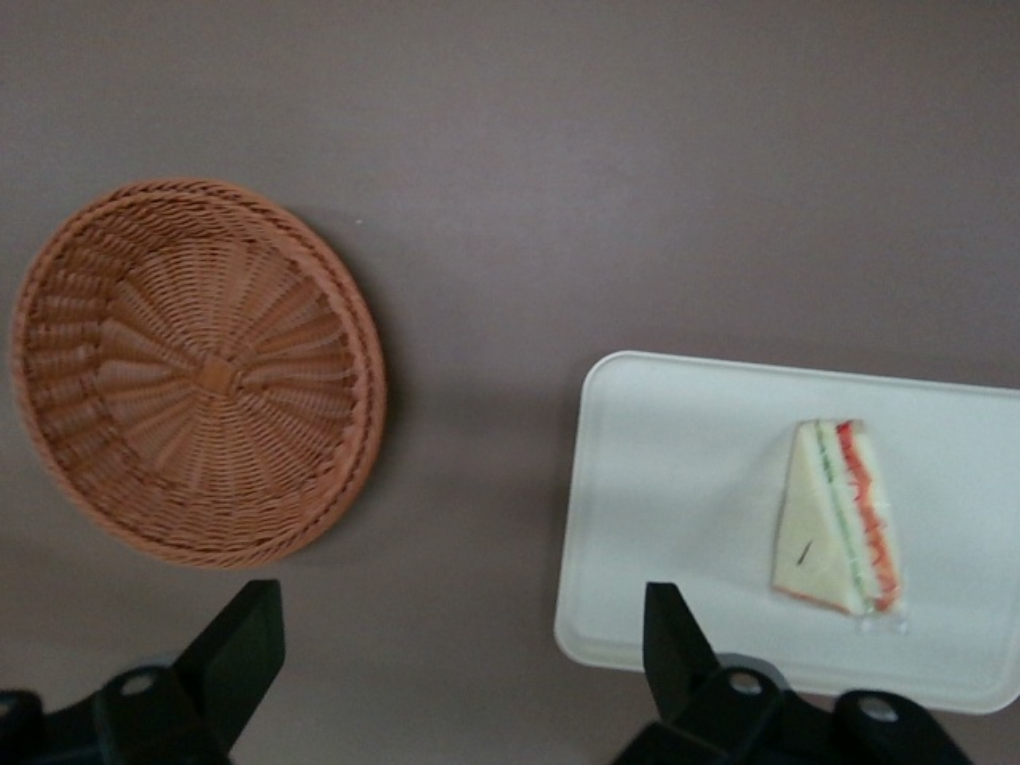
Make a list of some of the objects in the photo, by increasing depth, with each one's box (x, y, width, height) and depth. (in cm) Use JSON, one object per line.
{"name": "white plastic tray", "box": [555, 352, 465, 360], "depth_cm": 49.3}
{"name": "brown wicker basket", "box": [13, 178, 373, 389], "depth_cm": 49.6}

